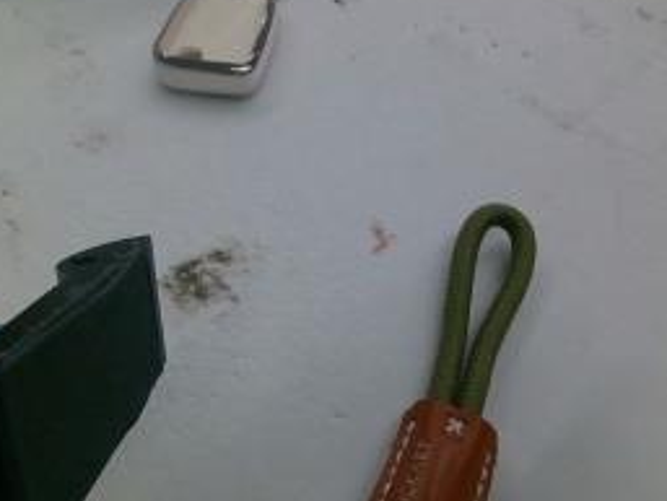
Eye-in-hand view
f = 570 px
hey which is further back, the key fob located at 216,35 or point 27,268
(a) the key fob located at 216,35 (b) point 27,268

a

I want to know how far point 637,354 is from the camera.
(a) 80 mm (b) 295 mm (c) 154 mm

c

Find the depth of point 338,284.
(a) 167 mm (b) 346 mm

a

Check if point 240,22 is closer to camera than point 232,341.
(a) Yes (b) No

b

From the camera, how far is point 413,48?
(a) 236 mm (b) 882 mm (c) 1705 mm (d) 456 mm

a

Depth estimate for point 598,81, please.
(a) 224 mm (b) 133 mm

a

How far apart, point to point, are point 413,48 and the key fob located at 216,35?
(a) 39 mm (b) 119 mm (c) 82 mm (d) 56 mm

c

